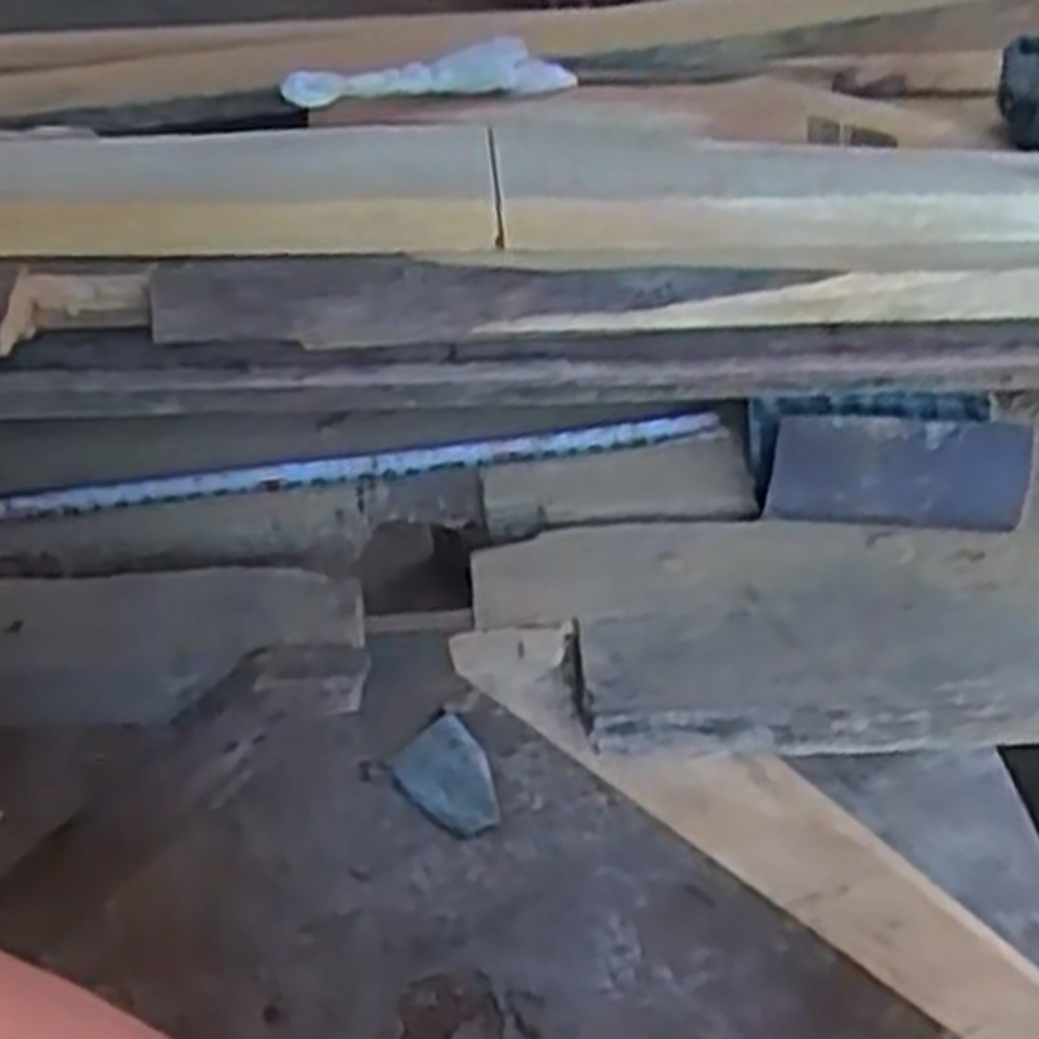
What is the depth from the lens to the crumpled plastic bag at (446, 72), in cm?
54.2
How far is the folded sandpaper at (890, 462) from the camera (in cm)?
56.1
